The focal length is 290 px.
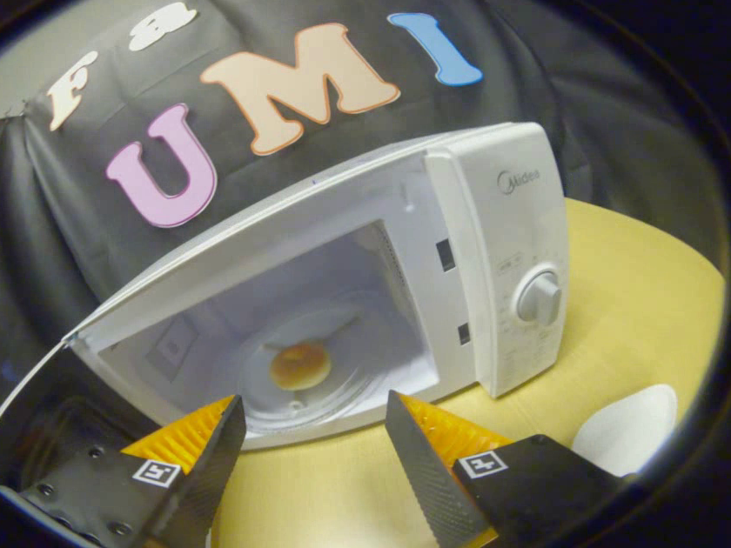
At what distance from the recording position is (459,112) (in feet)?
1.765

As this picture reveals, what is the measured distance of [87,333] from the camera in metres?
0.145

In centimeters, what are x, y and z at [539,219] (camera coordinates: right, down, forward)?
(11.4, -3.9, 14.9)

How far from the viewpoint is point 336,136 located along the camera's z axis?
52.4 cm

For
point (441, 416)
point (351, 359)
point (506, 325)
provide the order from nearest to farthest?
point (441, 416)
point (506, 325)
point (351, 359)

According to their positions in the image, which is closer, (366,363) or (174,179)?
(366,363)

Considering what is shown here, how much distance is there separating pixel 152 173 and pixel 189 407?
1.935 feet

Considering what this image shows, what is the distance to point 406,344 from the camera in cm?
30.2

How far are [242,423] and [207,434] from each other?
3.7 centimetres

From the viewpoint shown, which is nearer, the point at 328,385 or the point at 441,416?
the point at 441,416

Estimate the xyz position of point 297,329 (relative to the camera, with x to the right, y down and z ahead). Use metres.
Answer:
(-0.096, 0.090, 0.382)

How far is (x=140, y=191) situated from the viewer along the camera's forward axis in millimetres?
478

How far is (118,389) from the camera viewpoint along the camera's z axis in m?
0.168

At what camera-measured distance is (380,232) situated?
0.604ft

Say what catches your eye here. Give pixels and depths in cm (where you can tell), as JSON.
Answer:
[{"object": "round golden bun", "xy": [300, 365], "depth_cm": 31.3}, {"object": "white microwave oven", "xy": [501, 233], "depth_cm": 14.7}, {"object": "white plate", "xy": [626, 419]}]

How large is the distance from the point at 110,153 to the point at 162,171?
197mm

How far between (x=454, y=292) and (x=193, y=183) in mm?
597

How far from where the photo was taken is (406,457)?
0.100 metres
